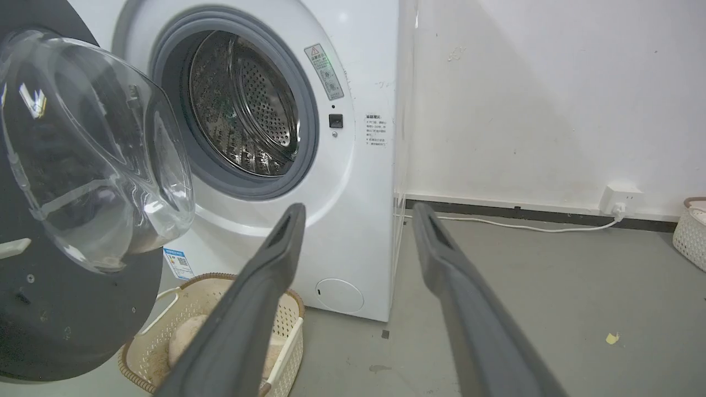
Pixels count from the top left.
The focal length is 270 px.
Which of these is closer to the viewer: pixel (374, 82) or pixel (644, 326)? Return JSON.

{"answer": "pixel (374, 82)"}

Which has the lower depth value, pixel (604, 252) or pixel (469, 275)? Return JSON.

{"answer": "pixel (469, 275)"}

depth from camera for pixel (287, 231)
Use mm. A rough figure will do. Return JSON.

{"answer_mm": 94}

what depth is pixel (497, 46) at
Use mm. A rough figure will do. Return JSON.

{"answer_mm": 743}

Estimate, in the real 3D scene, the distance from pixel (374, 82) to pixel (287, 231). Use mm. A rough figure will do. Return JSON.

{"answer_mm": 328}

